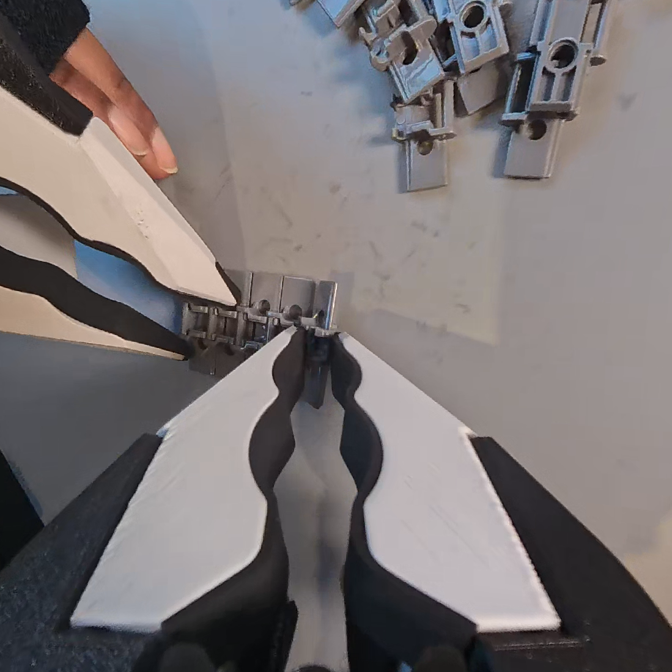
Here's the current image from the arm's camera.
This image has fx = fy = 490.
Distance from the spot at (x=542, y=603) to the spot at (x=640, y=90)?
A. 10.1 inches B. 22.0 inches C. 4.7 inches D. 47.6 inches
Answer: C
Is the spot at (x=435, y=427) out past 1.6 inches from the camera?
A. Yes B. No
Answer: A
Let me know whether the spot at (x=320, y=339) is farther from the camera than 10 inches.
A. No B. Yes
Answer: A
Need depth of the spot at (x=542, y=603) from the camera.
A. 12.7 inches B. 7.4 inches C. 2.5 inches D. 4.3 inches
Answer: C
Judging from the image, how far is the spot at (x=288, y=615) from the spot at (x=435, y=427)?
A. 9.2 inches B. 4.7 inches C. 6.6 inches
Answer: B
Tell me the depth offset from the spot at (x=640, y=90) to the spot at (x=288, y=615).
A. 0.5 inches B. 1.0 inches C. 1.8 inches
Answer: C
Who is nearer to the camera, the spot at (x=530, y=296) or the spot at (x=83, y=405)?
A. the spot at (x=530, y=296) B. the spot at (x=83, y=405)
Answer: A
